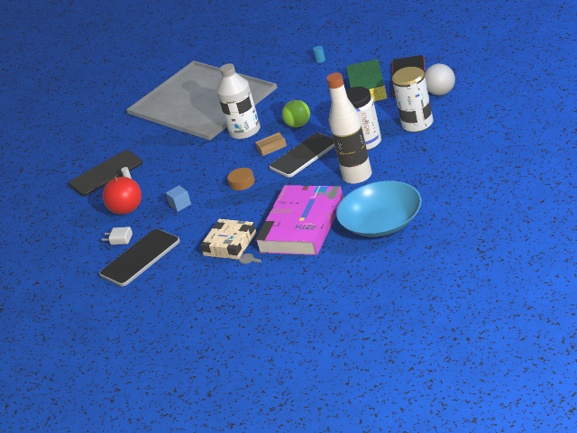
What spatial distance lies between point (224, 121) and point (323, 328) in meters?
0.78

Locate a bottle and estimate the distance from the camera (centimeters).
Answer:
(237,104), 300.5 centimeters

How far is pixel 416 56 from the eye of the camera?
315.5cm

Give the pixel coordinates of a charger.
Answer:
(119, 235)

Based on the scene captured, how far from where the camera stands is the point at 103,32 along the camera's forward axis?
3.60 m

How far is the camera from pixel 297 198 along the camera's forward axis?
9.106 feet

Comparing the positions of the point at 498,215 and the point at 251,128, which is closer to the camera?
the point at 498,215

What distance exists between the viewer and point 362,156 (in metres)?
2.80

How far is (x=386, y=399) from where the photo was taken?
2318 mm

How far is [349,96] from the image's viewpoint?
286.7 cm

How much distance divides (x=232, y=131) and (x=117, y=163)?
0.844ft

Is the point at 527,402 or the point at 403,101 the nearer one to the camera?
the point at 527,402

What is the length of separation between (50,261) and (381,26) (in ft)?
3.25

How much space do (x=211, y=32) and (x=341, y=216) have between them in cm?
94.0

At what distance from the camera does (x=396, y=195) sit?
8.974ft

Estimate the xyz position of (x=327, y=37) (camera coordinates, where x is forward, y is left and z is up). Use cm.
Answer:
(332.9, -9.2, 41.8)

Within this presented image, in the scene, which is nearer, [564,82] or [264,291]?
[264,291]

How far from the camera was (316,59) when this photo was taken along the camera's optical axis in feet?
10.64

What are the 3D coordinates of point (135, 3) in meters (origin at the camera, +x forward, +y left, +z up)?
(3.700, 0.397, 0.554)
